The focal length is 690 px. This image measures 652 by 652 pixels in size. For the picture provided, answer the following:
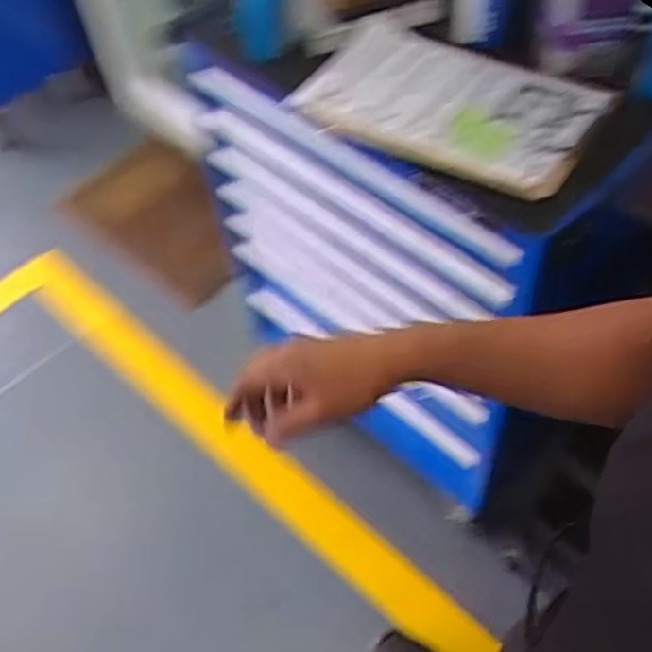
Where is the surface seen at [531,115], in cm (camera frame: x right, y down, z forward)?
(25.6, -26.2, 86.5)

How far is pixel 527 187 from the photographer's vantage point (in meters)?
0.783

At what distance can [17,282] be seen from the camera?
202.6 centimetres

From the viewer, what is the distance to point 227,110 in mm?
1115

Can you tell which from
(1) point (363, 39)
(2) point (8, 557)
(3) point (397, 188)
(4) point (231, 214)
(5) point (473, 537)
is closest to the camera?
(3) point (397, 188)

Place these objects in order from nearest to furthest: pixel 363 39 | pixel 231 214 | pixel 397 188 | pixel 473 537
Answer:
pixel 397 188 → pixel 363 39 → pixel 231 214 → pixel 473 537

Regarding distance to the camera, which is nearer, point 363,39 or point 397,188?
point 397,188

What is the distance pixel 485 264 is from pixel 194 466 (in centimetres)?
133.7

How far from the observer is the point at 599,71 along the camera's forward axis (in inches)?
35.53

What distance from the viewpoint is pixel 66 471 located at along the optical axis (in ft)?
6.188

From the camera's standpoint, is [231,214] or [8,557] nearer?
[231,214]

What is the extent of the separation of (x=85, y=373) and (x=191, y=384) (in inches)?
11.63

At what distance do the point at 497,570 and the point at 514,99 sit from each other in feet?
3.345

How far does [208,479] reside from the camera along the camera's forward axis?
1984 mm

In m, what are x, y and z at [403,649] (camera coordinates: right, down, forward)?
(0.152, 0.640, 1.371)

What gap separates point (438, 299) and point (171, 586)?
1.364 m

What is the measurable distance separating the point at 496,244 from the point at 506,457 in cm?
74.2

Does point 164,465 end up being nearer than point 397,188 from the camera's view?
No

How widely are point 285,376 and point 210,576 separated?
159.3 centimetres

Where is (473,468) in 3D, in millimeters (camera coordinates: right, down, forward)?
(267, 257, 1252)

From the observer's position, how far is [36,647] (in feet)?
5.858

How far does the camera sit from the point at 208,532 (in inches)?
78.40

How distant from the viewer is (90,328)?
2016 mm
